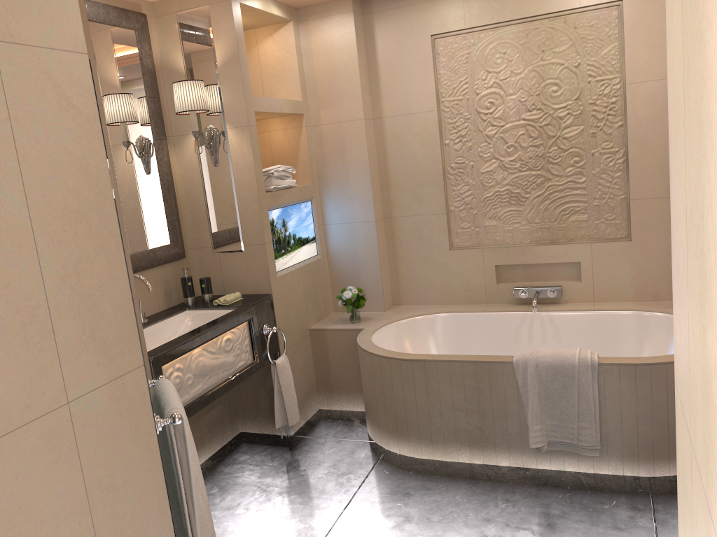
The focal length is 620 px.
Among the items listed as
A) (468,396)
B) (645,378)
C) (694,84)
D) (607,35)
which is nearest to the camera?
(694,84)

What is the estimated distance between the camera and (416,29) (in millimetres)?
3776

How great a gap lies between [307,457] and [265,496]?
393 mm

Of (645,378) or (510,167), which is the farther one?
(510,167)

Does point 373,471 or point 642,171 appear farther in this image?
point 642,171

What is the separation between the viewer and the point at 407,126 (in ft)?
12.9

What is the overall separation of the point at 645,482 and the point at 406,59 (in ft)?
8.78

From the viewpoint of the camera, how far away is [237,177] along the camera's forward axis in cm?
340

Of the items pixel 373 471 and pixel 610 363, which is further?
pixel 373 471

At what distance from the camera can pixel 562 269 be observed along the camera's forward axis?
149 inches

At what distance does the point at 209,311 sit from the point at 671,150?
275 centimetres

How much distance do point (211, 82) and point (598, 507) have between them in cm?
278

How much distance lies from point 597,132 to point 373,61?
4.67 ft

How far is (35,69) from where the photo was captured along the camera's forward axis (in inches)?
43.0

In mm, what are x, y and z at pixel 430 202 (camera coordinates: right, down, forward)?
(463, -422, 3963)

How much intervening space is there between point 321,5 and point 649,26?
1.88m

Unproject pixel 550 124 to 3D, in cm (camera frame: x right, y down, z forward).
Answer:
(112, -84, 364)

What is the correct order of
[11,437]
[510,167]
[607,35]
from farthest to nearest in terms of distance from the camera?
[510,167]
[607,35]
[11,437]

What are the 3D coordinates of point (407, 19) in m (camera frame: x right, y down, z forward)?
(0.30, -1.52, 3.79)

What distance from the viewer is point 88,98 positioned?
47.3 inches

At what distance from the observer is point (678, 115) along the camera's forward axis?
0.74m

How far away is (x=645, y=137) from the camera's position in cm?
344

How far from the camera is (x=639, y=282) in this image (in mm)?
3606
